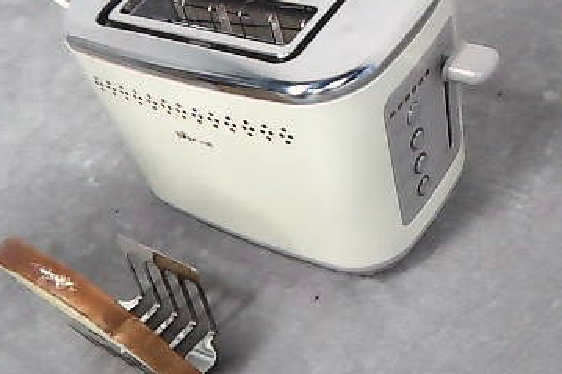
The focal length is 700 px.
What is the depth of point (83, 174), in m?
0.656
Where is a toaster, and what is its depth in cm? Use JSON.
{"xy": [277, 63], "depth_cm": 38.5}
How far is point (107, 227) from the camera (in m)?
0.606
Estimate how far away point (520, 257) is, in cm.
48.3
